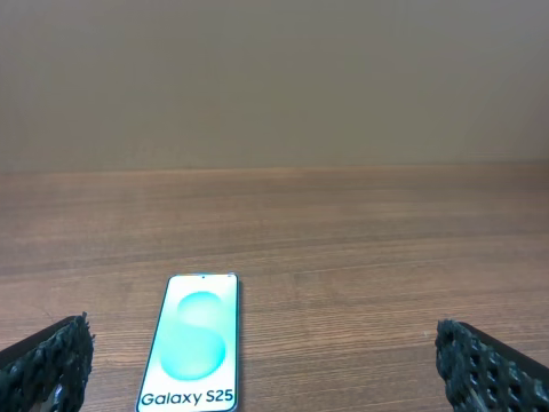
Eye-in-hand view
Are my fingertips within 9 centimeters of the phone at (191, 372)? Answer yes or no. No
